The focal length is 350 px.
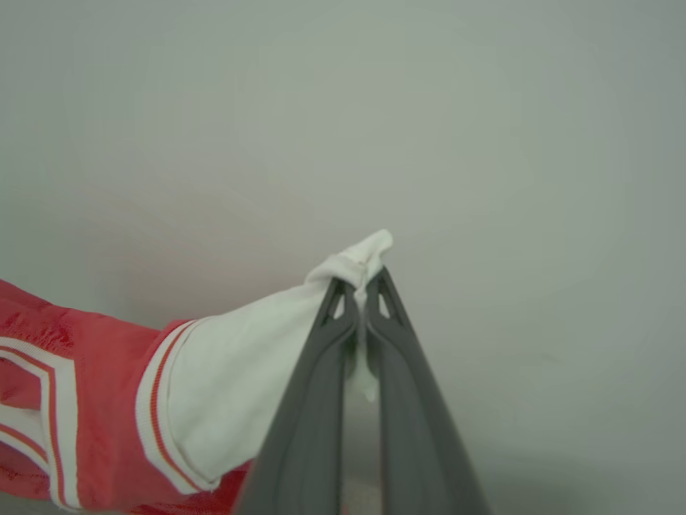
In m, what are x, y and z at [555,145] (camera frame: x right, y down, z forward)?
(0.147, -0.077, 0.231)

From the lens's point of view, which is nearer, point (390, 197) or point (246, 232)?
point (390, 197)

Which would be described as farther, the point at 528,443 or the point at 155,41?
the point at 528,443

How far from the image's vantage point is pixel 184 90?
0.855 feet

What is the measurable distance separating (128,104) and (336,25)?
0.175 m

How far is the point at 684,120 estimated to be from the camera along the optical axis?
0.207 m

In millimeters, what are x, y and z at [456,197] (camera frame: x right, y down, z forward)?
(88, -47, 264)

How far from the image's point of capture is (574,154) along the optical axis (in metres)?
0.232

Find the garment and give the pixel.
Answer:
(8, 357)

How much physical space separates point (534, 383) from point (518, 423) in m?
0.069

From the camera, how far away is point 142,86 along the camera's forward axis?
26.5 centimetres

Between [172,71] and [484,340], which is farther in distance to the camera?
[484,340]

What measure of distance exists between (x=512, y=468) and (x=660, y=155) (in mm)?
393

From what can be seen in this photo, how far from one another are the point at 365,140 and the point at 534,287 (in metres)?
0.190

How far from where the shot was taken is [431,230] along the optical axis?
0.927ft

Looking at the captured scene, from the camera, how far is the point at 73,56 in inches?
10.33

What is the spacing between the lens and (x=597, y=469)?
404 millimetres

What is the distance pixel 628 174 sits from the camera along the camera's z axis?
231 mm
